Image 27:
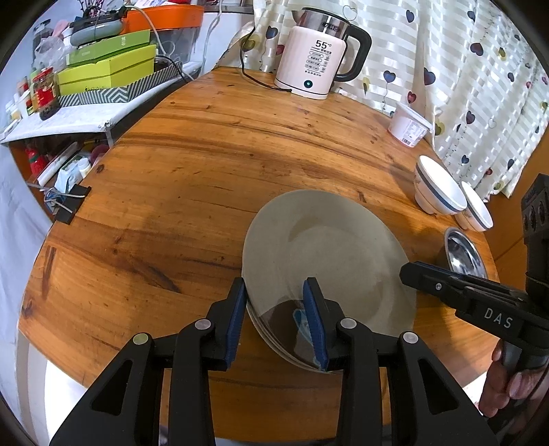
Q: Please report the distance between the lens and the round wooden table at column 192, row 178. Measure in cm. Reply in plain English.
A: Its depth is about 20.4 cm.
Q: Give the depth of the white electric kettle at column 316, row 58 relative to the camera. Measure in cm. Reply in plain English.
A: That's 35.3 cm.
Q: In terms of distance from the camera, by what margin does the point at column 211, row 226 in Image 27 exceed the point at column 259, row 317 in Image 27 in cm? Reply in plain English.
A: Roughly 7.4 cm.
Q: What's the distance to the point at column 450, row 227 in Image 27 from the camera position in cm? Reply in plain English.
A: It's 20.9 cm away.
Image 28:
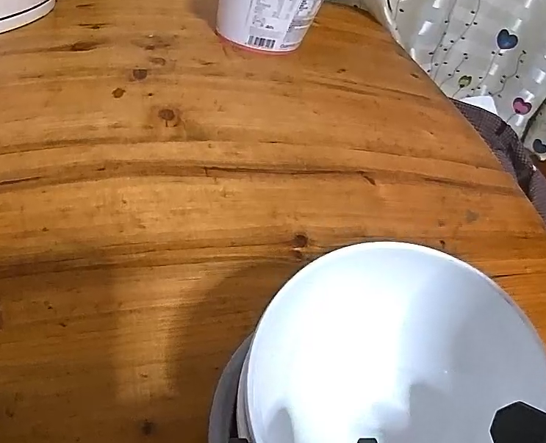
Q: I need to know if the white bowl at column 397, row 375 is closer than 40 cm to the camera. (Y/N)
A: Y
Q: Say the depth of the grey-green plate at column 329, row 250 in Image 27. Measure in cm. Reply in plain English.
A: It's 15.6 cm away.
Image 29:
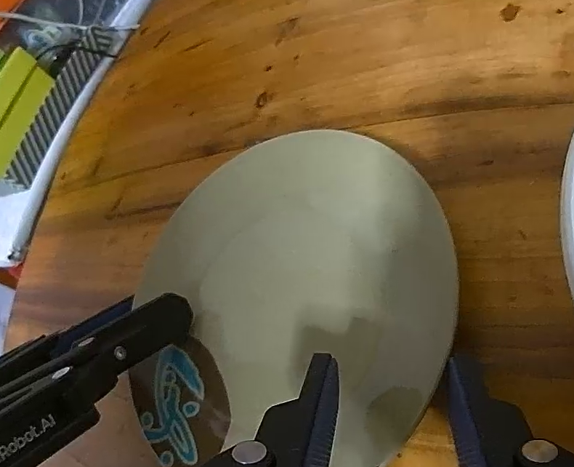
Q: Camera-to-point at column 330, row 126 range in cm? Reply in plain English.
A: Depth: 20.8 cm.
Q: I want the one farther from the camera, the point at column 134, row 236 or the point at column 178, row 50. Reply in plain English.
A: Probably the point at column 178, row 50.
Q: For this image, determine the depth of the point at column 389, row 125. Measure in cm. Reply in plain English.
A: It's 18.8 cm away.
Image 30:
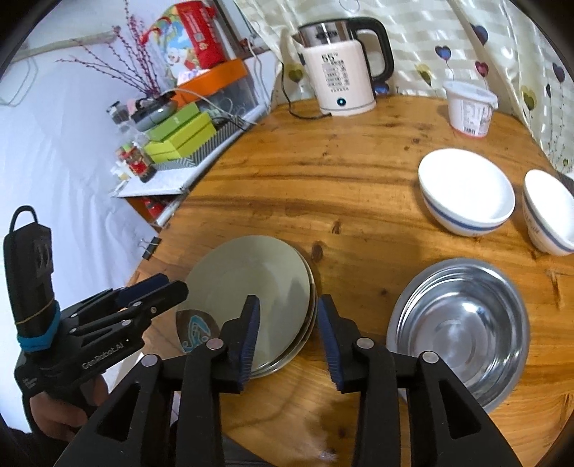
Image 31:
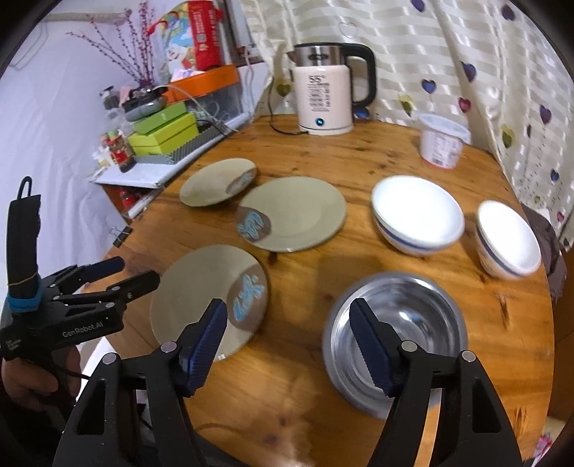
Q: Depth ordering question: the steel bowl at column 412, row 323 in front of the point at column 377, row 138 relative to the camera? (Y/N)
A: Y
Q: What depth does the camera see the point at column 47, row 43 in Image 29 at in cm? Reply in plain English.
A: 51.2 cm or so.
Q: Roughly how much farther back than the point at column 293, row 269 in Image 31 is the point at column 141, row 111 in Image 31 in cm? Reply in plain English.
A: 21.0 cm.
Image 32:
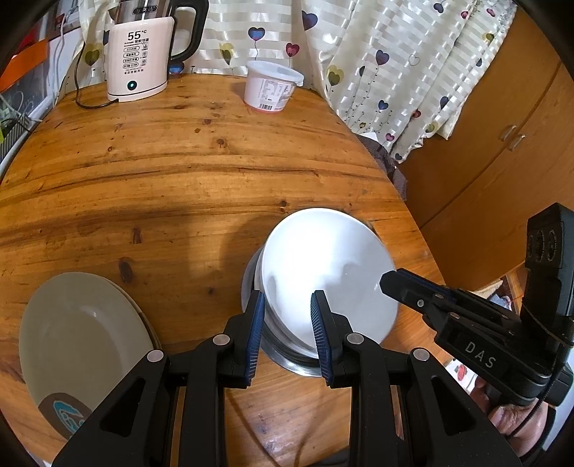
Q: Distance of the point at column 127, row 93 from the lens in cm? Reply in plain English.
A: I'd say 27.6 cm.
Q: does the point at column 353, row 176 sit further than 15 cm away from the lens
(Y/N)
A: Y
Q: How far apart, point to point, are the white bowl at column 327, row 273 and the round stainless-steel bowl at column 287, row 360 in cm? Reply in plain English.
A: It comes to 7.3 cm.
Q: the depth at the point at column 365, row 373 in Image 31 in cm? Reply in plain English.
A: Close to 16.3 cm.
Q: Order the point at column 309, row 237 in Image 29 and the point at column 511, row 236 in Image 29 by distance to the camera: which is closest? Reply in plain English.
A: I'd say the point at column 511, row 236 in Image 29.
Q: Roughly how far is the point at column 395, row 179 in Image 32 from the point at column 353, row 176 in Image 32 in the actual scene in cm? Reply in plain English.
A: Roughly 49.2 cm in a straight line.
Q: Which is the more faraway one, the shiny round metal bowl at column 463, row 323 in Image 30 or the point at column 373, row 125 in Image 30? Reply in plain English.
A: The point at column 373, row 125 in Image 30, by depth.
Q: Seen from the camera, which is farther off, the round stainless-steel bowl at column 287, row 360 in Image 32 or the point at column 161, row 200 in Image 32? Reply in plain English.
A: It would be the point at column 161, row 200 in Image 32.
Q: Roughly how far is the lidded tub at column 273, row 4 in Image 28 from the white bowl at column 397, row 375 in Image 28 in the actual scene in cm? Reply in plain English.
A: That's roughly 35.0 cm.
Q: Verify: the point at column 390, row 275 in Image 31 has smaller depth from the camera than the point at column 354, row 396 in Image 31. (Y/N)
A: N
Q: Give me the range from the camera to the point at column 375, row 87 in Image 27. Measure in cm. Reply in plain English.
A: About 54.3 cm.
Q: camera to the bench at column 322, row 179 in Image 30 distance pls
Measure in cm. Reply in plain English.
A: That's 31.7 cm.
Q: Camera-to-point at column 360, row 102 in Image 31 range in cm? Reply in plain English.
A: Maybe 44.4 cm.
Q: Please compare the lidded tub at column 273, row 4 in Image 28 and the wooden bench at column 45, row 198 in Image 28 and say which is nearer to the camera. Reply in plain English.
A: The wooden bench, it seems.
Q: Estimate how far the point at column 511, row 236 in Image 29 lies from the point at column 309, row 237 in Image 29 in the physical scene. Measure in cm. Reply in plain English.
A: Estimated: 7.4 cm.
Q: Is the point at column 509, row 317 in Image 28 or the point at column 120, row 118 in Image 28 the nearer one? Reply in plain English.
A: Going with the point at column 509, row 317 in Image 28.
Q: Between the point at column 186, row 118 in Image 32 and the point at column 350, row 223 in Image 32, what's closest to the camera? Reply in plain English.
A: That would be the point at column 350, row 223 in Image 32.
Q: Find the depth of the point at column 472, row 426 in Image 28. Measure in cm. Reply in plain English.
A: It's 14.8 cm away.
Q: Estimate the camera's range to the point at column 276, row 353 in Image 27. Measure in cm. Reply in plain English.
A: It's roughly 13.2 cm from the lens.
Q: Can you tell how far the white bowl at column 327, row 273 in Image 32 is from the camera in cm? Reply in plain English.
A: 17.1 cm, roughly.
